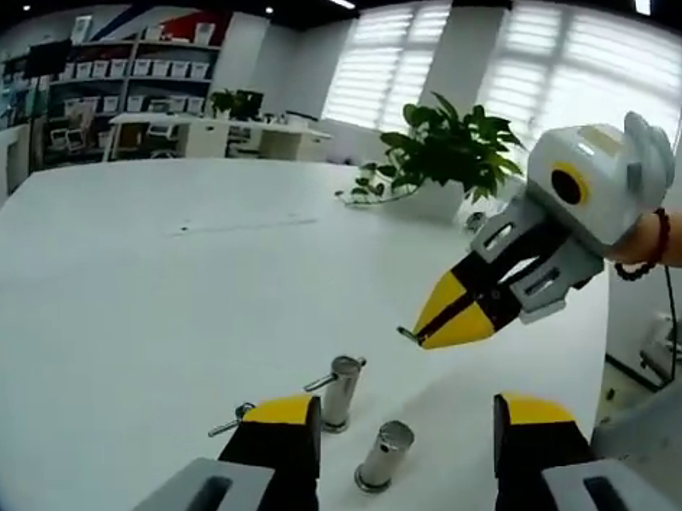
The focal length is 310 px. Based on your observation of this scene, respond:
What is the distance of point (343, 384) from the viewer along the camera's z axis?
18.5 cm

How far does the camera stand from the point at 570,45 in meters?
1.496

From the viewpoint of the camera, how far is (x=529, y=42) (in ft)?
5.799

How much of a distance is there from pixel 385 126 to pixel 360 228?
2967mm

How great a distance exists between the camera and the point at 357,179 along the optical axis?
2.585 feet

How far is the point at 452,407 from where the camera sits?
0.240 meters

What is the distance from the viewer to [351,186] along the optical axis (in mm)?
982

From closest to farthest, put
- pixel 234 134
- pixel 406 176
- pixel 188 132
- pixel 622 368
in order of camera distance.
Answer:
pixel 406 176 < pixel 622 368 < pixel 188 132 < pixel 234 134

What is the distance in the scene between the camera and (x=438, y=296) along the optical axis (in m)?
0.189

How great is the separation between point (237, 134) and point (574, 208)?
448.5cm

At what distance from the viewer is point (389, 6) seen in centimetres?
299.3

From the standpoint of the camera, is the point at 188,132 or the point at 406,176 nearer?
the point at 406,176

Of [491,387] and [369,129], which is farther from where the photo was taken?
[369,129]

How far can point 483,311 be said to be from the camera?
6.61 inches

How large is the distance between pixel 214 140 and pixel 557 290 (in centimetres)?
301.6

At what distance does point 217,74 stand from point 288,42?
139.9cm

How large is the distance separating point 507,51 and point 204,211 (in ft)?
9.087

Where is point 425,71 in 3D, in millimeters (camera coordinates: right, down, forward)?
(793, -1957, 2707)

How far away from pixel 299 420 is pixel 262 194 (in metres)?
0.670

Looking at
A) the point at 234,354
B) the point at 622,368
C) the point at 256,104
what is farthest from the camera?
the point at 256,104

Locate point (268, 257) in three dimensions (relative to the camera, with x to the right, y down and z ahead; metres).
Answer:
(-0.106, 0.003, 0.433)

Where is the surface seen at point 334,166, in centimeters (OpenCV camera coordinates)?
(-3.7, -38.4, 129.3)

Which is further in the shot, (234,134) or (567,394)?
(234,134)
